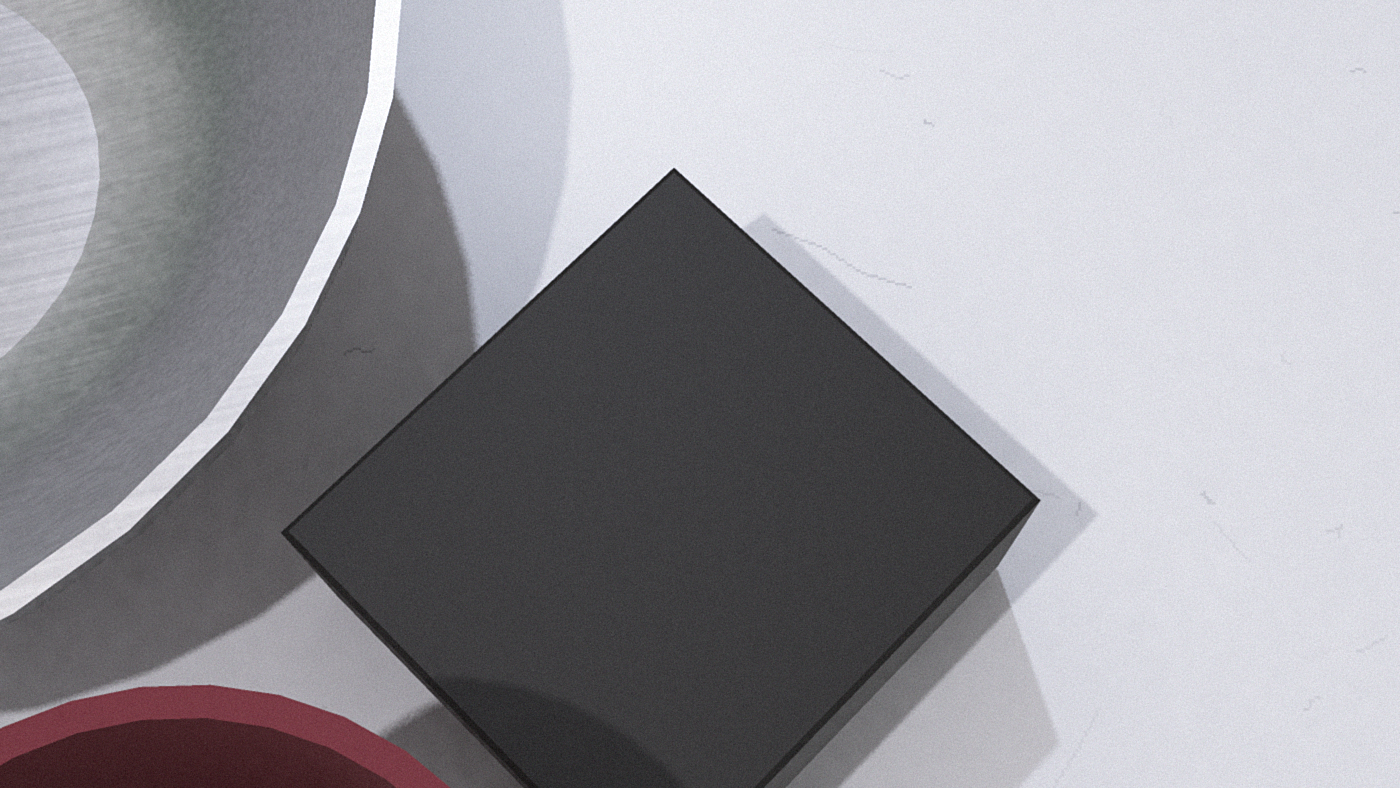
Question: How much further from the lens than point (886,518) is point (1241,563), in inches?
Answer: 1.5 inches

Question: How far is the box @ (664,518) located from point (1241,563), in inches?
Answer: 3.5 inches

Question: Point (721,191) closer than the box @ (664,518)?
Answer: no

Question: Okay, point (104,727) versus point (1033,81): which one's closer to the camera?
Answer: point (104,727)

